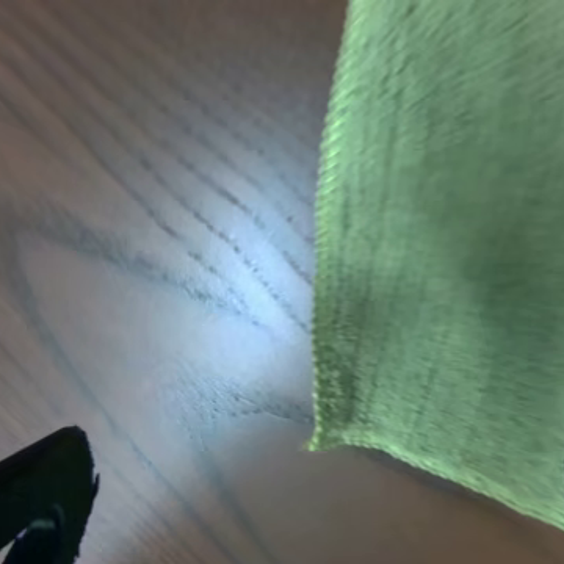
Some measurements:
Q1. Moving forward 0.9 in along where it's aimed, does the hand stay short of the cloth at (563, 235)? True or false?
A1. True

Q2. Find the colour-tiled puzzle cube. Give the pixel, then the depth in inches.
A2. Not found

